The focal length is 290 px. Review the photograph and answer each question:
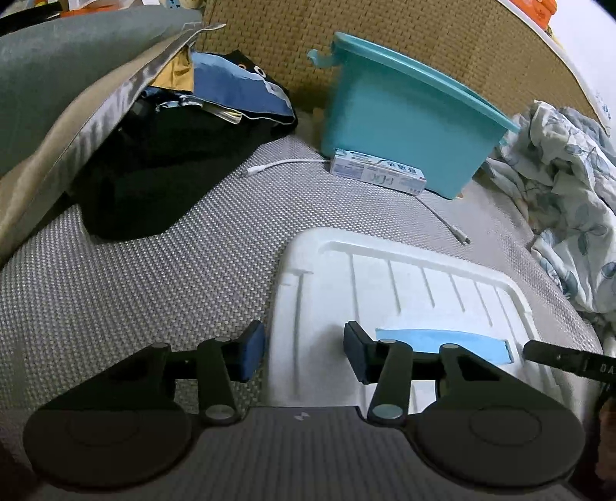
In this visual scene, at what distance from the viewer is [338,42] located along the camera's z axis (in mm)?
247

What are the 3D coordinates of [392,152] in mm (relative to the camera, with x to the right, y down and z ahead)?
(110, -134, 334)

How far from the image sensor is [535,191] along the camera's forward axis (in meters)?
0.387

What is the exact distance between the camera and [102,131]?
0.193 metres

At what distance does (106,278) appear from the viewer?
0.528ft

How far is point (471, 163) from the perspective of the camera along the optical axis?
1.088ft

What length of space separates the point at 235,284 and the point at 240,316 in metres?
0.025

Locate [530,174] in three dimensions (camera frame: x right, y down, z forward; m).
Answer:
(0.411, -0.154, 0.388)

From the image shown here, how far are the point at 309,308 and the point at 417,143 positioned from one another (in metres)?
0.267

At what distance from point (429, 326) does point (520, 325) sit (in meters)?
0.127

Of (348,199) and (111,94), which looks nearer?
(111,94)

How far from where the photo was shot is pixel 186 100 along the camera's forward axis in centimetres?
25.5

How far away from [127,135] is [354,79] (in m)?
0.242

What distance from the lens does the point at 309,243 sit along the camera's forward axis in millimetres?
205

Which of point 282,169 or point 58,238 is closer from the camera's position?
point 58,238

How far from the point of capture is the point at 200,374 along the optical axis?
0.077 metres

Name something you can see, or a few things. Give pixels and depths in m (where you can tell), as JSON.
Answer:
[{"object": "toothpaste box", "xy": [379, 172], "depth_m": 0.326}, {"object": "light blue strip", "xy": [463, 340]}, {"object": "white cable", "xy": [258, 169]}, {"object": "grey woven bed", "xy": [154, 289], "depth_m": 0.168}, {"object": "teal bin", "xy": [404, 127], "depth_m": 0.306}, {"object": "white lid", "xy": [404, 293], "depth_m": 0.205}]

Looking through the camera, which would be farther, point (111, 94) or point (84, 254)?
point (111, 94)
